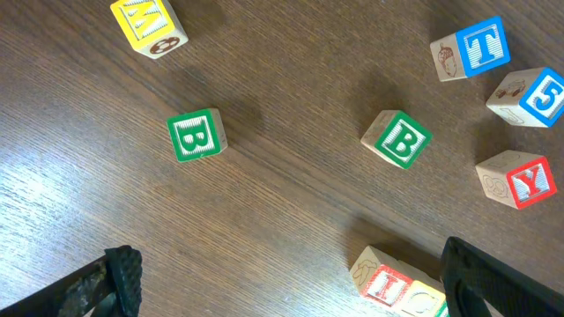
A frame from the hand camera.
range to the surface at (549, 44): 0.214m.
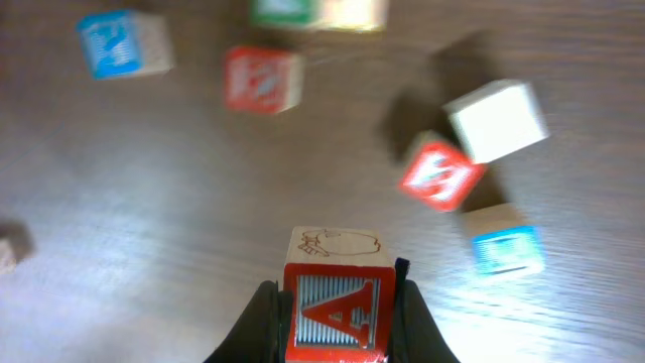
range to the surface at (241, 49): 0.173m.
